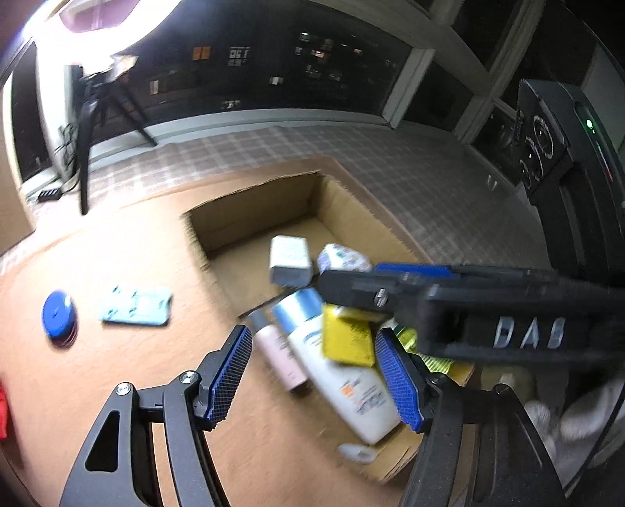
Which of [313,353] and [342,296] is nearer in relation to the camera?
[342,296]

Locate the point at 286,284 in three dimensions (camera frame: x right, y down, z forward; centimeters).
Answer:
(-2.5, 1.8, 21.6)

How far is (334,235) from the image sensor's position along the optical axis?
0.287 meters

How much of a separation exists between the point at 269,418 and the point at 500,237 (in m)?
0.656

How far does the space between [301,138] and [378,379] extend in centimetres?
45.7

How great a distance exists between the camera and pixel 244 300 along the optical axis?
0.212m

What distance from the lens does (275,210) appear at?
25.9 cm

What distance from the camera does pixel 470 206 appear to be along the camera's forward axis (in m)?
0.523

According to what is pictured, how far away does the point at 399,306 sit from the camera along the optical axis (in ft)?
0.252

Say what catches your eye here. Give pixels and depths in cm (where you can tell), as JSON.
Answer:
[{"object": "blue round disc", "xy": [58, 316]}, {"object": "white charger", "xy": [290, 257], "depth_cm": 21.4}, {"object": "thin pink bottle", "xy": [279, 357], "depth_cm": 17.5}, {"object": "light blue card", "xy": [136, 306], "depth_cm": 17.6}, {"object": "white sunscreen bottle", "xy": [351, 382], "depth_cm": 16.3}, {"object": "open cardboard box", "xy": [344, 203], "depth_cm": 26.0}]

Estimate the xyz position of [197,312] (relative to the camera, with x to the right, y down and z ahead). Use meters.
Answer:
(-0.107, 0.044, 0.198)

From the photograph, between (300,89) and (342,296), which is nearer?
(342,296)

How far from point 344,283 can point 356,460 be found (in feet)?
0.466

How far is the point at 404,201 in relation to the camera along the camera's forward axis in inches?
16.19

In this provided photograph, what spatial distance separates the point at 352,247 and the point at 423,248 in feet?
0.475

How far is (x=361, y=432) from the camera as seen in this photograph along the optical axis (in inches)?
5.75

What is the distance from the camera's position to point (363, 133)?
56.4 cm

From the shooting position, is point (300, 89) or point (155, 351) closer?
point (155, 351)
